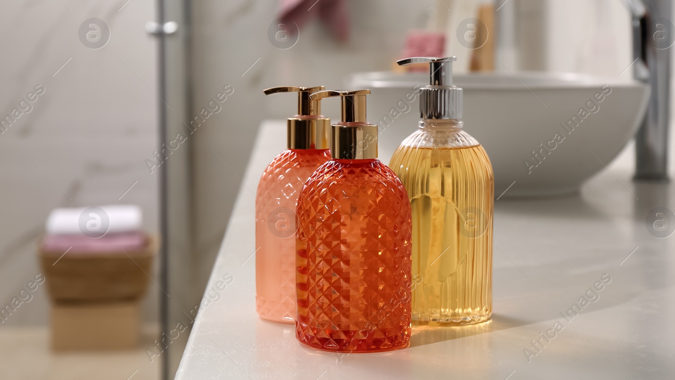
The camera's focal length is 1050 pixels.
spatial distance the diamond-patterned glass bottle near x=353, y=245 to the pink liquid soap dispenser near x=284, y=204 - 67 mm.
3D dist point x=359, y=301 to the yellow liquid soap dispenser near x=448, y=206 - 94 mm.
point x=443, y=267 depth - 746 mm.
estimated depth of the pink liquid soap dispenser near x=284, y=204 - 749 mm.
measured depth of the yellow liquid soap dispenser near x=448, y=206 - 746 mm.
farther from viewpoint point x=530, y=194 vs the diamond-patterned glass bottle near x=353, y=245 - Point x=530, y=194.
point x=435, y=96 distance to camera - 747 mm.
